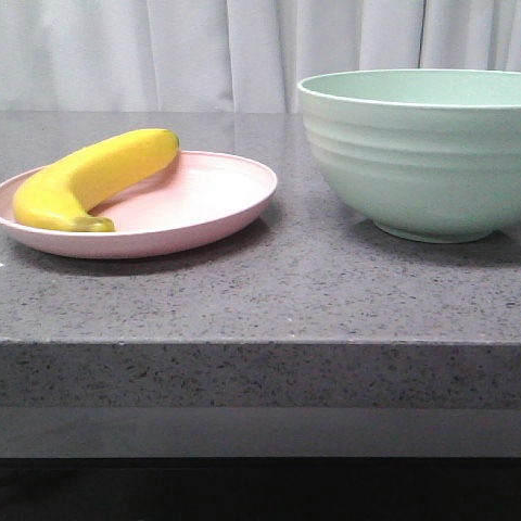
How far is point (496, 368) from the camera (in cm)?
25.5
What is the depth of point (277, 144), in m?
0.854
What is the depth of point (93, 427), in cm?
29.5
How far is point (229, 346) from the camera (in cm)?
25.3
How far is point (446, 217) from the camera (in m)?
0.306
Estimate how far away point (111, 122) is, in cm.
85.5
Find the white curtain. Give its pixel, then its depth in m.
(11, 54), 0.804 m
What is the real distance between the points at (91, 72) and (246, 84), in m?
0.241
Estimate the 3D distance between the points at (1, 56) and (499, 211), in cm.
80.9
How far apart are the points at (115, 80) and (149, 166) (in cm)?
48.9
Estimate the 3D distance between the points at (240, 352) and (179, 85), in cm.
66.6
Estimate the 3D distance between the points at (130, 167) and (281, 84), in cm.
47.8
